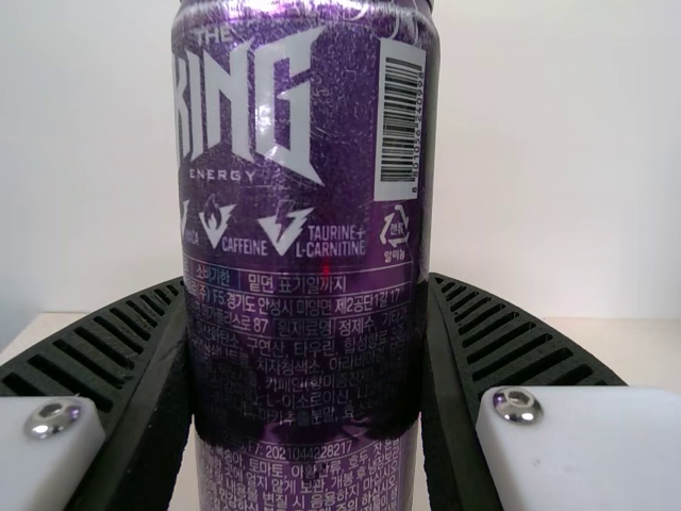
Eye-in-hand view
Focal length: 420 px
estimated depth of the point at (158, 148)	22.5 centimetres.
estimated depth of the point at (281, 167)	7.3 centimetres.
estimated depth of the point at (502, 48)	21.4 centimetres.
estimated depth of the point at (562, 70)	22.1 centimetres.
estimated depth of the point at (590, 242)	27.1 centimetres.
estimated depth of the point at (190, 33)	7.4 centimetres.
